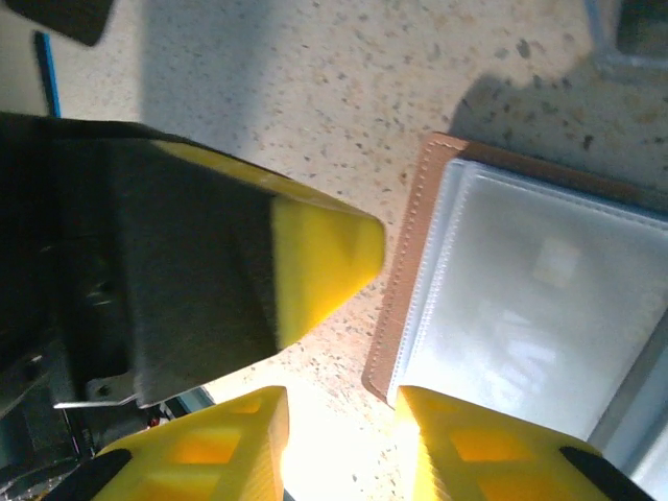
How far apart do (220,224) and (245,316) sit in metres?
0.021

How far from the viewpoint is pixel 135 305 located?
0.085m

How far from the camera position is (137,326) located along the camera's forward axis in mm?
86

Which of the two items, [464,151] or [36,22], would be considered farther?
[464,151]

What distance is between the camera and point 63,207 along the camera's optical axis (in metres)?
0.084

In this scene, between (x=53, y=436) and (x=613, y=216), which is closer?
(x=613, y=216)

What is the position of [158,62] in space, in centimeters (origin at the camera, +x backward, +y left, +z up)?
(-26.1, 11.4, 12.4)

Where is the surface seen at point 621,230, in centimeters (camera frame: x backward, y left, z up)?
(-9.6, -6.8, 0.6)

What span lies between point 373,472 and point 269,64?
0.192 metres

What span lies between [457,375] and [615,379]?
0.043 metres

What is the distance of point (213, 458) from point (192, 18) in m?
0.229

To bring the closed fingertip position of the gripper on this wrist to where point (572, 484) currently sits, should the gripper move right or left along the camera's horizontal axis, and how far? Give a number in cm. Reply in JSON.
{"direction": "right", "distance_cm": 3.0}

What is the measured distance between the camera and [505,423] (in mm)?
70

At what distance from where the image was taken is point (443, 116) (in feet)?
0.413

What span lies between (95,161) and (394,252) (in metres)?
0.101

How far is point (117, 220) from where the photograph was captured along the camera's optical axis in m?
0.081

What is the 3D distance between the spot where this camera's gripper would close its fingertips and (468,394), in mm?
54

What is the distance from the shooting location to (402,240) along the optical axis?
14.5cm

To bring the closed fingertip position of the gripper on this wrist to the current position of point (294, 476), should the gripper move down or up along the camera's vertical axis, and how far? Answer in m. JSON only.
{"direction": "down", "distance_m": 0.099}

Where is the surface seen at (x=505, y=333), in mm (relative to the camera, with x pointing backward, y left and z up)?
(-114, -48, -22)

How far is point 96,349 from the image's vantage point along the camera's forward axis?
96 mm

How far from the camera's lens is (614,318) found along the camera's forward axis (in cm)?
9.6

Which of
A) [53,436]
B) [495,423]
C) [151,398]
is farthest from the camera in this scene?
[53,436]

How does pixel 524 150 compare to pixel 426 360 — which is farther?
pixel 426 360

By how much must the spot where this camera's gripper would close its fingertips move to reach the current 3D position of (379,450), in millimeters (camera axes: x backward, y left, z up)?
(-89, -18, -53)

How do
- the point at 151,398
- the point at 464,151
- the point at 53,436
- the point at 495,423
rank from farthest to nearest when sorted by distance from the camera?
the point at 53,436 → the point at 464,151 → the point at 151,398 → the point at 495,423
